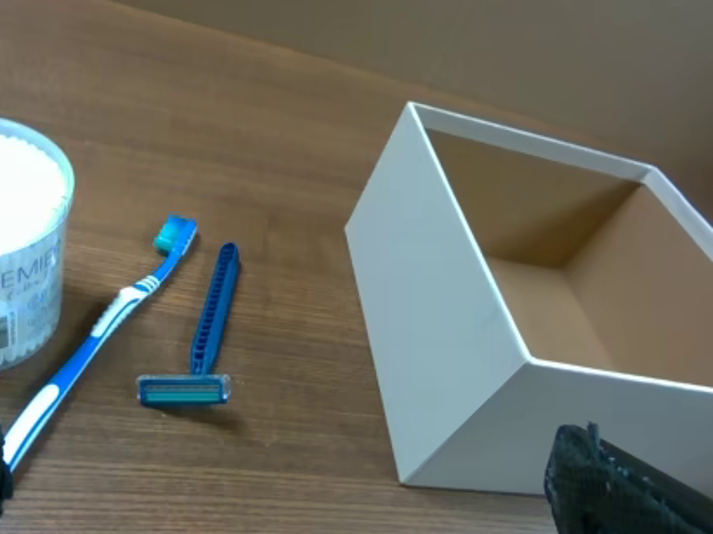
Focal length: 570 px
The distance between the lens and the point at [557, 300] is 43 centimetres.
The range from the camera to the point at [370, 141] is 51 centimetres.
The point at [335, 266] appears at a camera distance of 37 centimetres.
